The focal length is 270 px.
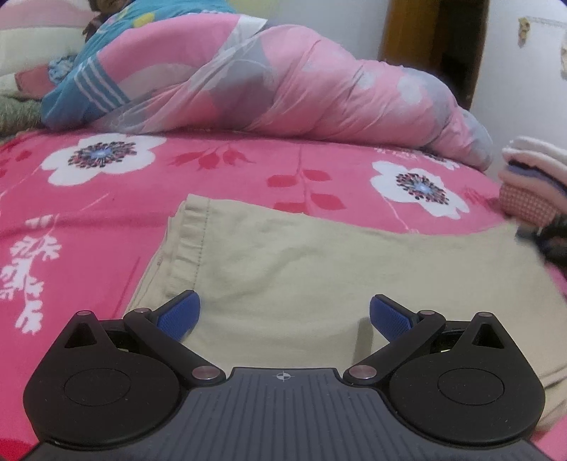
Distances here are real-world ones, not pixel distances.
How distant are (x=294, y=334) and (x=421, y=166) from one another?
0.61 meters

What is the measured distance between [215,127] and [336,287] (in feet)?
1.49

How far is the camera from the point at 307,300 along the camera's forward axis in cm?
15.4

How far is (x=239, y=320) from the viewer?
5.35 inches

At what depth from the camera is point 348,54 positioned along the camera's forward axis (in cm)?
56.9

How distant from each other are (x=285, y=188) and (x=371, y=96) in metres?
0.38

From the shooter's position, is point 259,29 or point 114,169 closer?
point 114,169

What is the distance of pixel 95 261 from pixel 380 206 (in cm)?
35.8

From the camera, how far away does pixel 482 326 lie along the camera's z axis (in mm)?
73

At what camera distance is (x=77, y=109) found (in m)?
0.40

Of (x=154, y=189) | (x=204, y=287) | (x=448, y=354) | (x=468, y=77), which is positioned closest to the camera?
(x=448, y=354)

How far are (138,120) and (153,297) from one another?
1.506 ft

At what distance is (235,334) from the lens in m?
0.13

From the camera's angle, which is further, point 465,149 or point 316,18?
point 316,18

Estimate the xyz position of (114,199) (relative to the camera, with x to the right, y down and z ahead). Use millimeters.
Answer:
(-201, -42, 266)

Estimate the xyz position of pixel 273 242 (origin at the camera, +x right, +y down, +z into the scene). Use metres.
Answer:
(-0.008, 0.005, 0.179)

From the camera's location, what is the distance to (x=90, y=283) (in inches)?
6.30

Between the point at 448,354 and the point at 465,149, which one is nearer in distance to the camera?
the point at 448,354

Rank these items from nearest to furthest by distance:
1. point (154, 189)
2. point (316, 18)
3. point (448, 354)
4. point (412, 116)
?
1. point (448, 354)
2. point (154, 189)
3. point (412, 116)
4. point (316, 18)

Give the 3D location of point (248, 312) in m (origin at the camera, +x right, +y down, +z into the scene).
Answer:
(-0.020, 0.043, 0.139)

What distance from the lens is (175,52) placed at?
1.279 feet

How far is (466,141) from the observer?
751 mm

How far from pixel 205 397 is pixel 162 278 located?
118 mm
